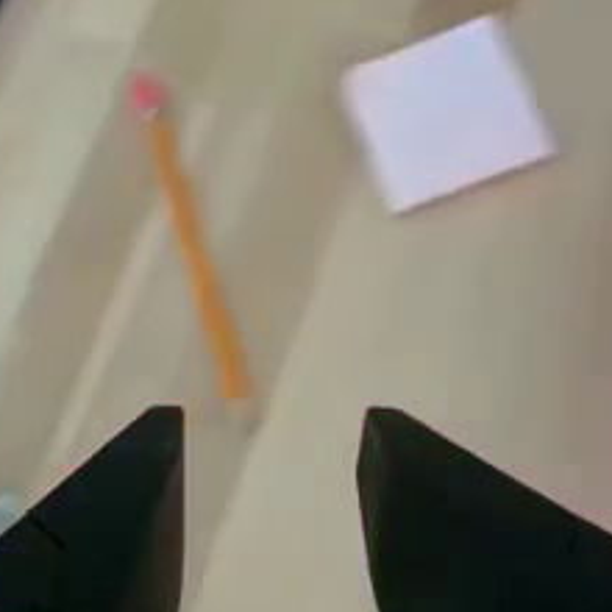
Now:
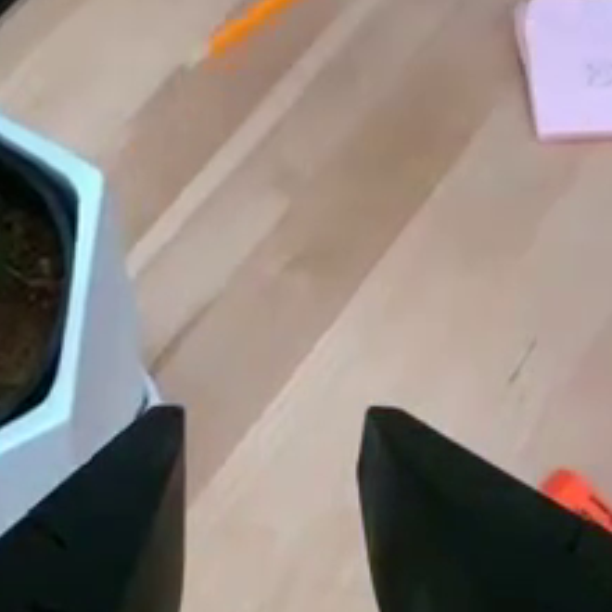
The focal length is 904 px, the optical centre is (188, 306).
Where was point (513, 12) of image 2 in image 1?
[337, 90]
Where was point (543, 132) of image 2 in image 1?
[398, 204]
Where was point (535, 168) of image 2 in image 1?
[396, 248]
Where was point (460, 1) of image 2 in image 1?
[287, 91]
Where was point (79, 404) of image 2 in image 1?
out of view
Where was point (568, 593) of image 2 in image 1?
on the gripper
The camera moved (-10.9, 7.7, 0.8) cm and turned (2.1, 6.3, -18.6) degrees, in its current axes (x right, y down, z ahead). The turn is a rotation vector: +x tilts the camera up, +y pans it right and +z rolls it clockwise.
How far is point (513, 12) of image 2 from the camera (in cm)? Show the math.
Match in image 1: (337, 90)
Lens distortion: small
Corrected for the turn = (337, 90) rotated by (-2.1, -6.3, 18.6) degrees = (291, 169)
Parallax in x = 291 − 513 = -222 px
Pixels from centre = 291 − 188 = 103 px
Depth = (focal length × move right − pixels from centre × move ahead) ÷ parallax = (904 × (-10.9) − 103 × 0.8) ÷ (-222) = (-9853.6 − 82.4) ÷ (-222) = -9936 ÷ (-222) = 44.8 cm
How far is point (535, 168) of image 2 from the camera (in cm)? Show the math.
Match in image 1: (396, 248)
Lens distortion: small
Corrected for the turn = (396, 248) rotated by (-2.1, -6.3, 18.6) degrees = (297, 334)
Parallax in x = 297 − 535 = -238 px
Pixels from centre = 297 − 188 = 109 px
Depth = (focal length × move right − pixels from centre × move ahead) ÷ parallax = (904 × (-10.9) − 109 × 0.8) ÷ (-238) = (-9853.6 − 87.2) ÷ (-238) = -9940.8 ÷ (-238) = 41.8 cm
